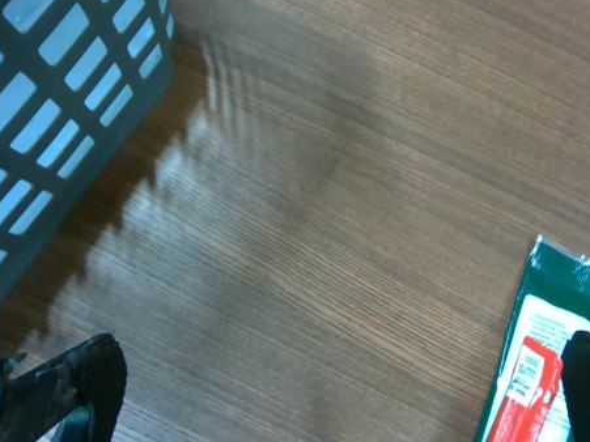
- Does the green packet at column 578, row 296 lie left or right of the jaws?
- Should be right.
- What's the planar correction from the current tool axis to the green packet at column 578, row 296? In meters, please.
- Shift 0.162 meters right and 0.112 meters down.
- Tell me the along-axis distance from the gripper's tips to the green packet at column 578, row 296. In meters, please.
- About 0.167 meters.
